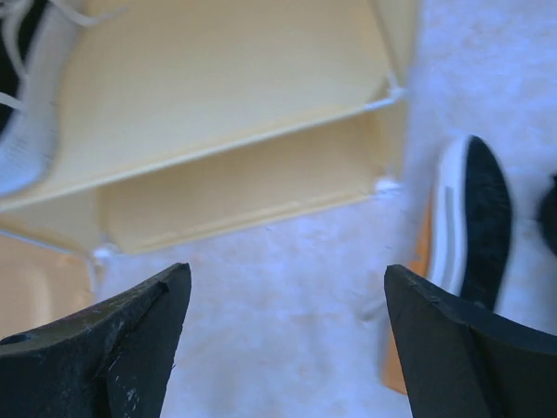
Are my finger tips less than 50 cm off from the black sneaker at pixel 471,209?
(A) No
(B) Yes
(B) Yes
Determine the left-right offset of the black-and-white shoe at pixel 40,28 from the fingertips.
(A) right by 20.7 cm
(B) left by 20.7 cm
(B) left by 20.7 cm
Camera-to-black-and-white shoe at pixel 40,28 range?
(A) 15.0 cm
(B) 29.6 cm
(C) 3.9 cm
(D) 7.6 cm
(B) 29.6 cm
